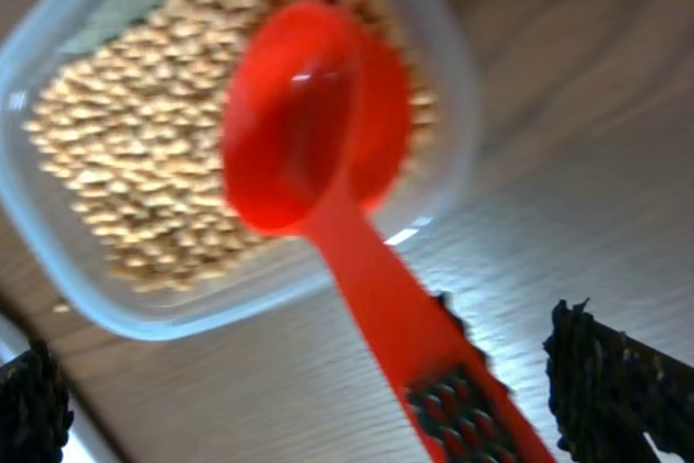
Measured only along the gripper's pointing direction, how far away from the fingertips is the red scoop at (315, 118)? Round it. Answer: 3 in
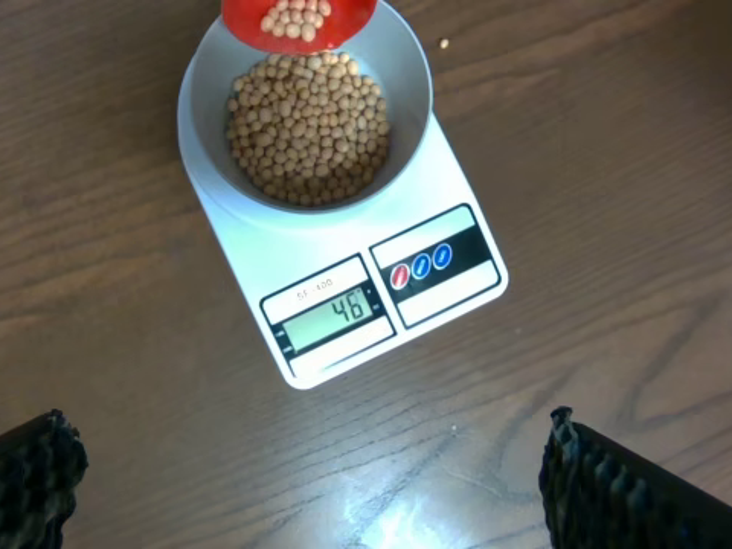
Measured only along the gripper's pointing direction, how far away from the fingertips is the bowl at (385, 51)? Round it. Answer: 9 in
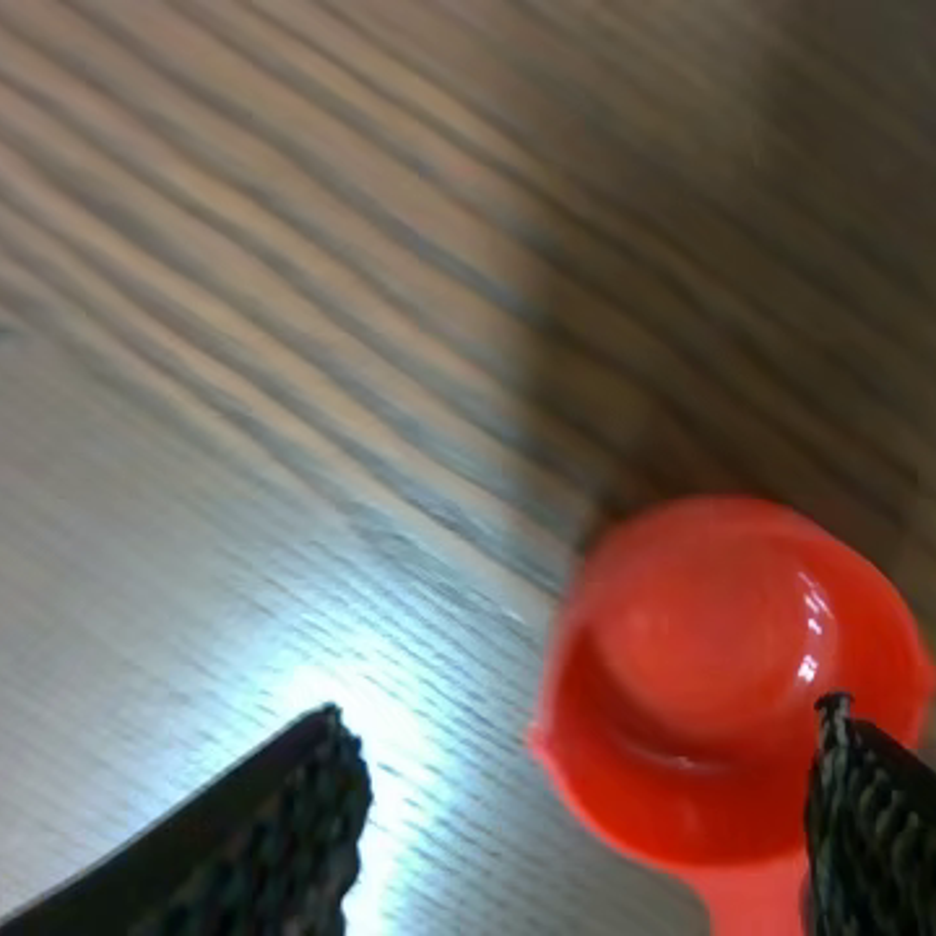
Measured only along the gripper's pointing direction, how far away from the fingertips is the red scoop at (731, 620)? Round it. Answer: 2 in
